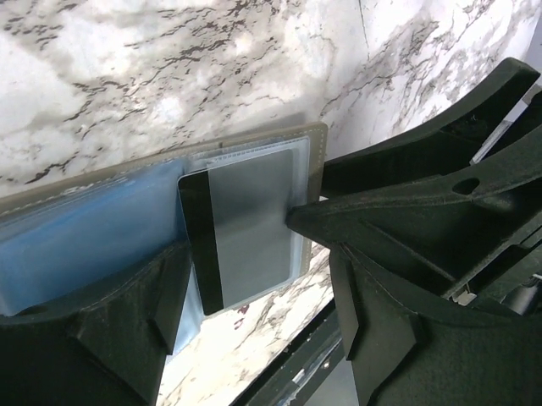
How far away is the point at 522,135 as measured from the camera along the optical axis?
14.8 cm

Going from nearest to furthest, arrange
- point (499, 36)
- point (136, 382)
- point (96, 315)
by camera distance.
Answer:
point (96, 315) < point (136, 382) < point (499, 36)

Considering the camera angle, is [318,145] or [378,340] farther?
[318,145]

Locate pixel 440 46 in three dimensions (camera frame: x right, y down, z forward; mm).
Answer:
(133, -129, 262)

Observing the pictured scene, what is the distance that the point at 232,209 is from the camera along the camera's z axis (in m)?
0.152

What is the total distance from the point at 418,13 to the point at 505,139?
0.118m

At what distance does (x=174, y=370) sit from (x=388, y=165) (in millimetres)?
170

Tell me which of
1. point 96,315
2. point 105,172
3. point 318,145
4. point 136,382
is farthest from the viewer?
point 318,145

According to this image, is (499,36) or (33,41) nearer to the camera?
(33,41)

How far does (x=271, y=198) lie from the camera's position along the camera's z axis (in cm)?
16.3

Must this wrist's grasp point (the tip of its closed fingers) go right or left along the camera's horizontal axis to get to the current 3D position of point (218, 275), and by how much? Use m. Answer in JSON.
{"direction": "left", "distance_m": 0.021}

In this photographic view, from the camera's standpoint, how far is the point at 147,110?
0.119m

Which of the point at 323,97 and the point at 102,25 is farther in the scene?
the point at 323,97

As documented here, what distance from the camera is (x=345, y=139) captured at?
0.220 metres

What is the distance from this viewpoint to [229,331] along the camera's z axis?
0.218m

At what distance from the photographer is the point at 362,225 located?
6.11 inches

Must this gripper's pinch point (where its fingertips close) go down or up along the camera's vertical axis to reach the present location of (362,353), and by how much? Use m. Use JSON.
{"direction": "down", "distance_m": 0.027}

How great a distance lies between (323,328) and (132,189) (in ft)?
0.917

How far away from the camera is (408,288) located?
89mm

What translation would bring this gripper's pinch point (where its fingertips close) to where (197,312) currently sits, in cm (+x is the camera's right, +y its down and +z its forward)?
(-3.3, 3.6, 2.4)

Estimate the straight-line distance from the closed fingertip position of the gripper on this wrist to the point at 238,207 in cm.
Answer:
2.1

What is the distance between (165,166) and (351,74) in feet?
0.418

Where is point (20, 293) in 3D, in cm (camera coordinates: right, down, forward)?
(-7.8, 2.7, 10.1)

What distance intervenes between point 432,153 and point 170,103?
0.131m

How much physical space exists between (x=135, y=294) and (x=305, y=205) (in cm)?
9.8

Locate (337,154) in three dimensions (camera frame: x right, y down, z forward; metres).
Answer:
(0.042, -0.035, 0.221)

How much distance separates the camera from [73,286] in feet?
0.368
